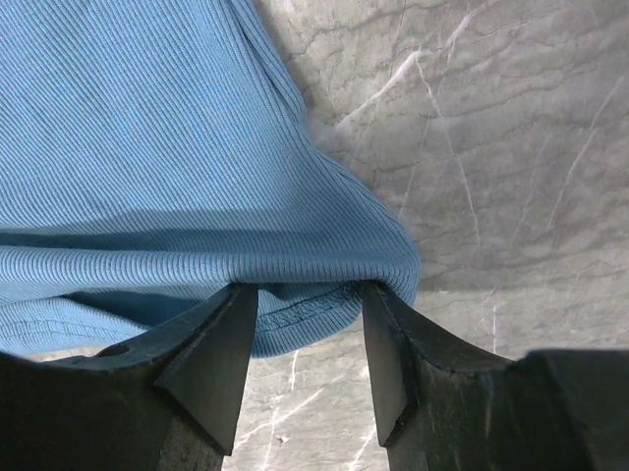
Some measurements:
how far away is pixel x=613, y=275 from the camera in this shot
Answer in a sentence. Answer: The estimated depth of pixel x=613, y=275 from the camera is 0.14 meters.
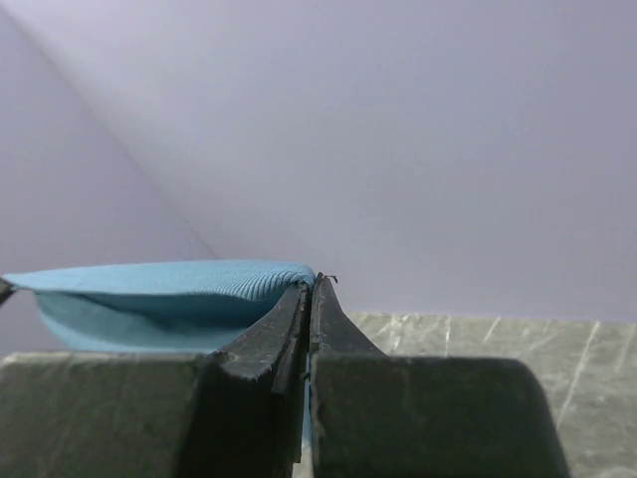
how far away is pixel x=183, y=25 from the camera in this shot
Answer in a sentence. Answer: The estimated depth of pixel x=183, y=25 from the camera is 0.57 meters.
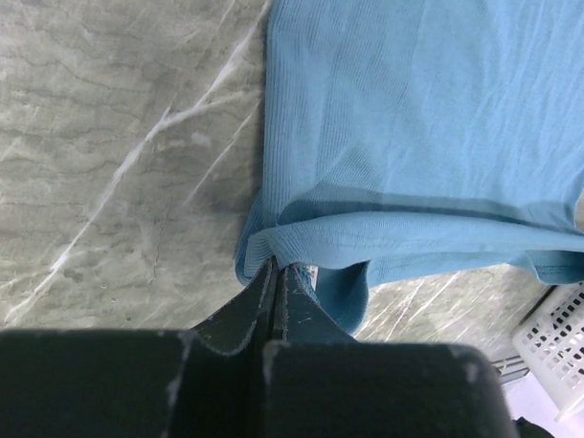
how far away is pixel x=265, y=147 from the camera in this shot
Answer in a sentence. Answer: The estimated depth of pixel x=265, y=147 from the camera is 0.17 meters.
